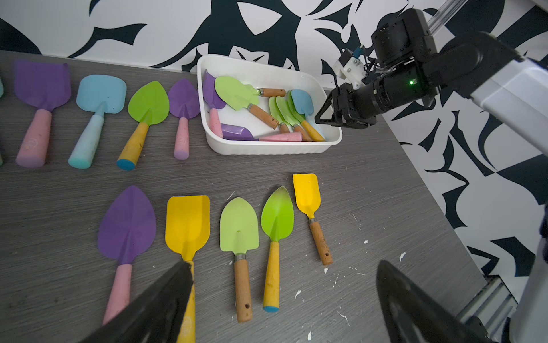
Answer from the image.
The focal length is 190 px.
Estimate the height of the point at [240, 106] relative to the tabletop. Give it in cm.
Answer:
1.6 centimeters
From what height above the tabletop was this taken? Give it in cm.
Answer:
37.1 centimeters
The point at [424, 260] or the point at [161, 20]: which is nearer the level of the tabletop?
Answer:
the point at [424, 260]
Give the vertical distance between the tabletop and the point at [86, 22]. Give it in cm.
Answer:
5.9 centimeters
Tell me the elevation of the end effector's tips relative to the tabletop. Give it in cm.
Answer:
27.1 centimeters
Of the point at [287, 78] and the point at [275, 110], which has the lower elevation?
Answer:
the point at [275, 110]
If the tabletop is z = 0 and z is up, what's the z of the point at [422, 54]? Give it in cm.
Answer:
30.7 centimeters
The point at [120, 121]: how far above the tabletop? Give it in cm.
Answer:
0.0 centimeters
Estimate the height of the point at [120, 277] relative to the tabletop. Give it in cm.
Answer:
1.7 centimeters
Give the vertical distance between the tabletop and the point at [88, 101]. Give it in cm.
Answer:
1.6 centimeters
